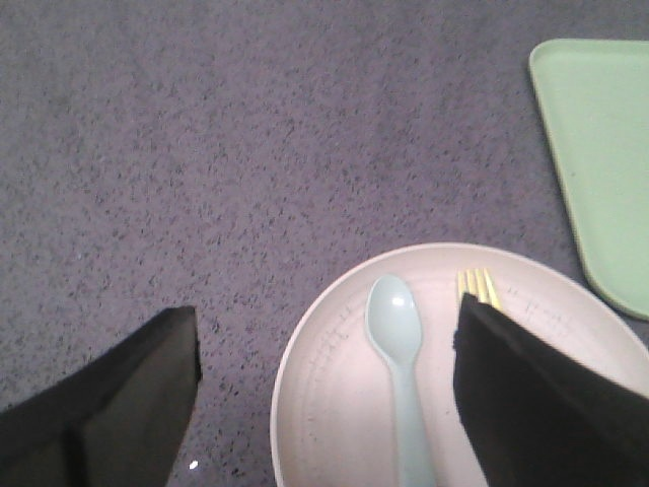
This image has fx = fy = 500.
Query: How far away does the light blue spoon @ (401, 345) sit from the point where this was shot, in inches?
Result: Somewhere near 11.3 in.
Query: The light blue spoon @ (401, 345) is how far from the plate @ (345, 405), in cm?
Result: About 4.6 cm, straight-line.
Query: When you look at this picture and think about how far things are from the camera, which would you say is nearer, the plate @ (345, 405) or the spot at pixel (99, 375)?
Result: The closer one is the spot at pixel (99, 375).
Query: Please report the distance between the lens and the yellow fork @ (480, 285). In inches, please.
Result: About 12.0 in.
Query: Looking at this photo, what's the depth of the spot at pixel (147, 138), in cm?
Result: Estimated at 39.2 cm.
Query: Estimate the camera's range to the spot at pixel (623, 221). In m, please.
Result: It's 0.337 m away.
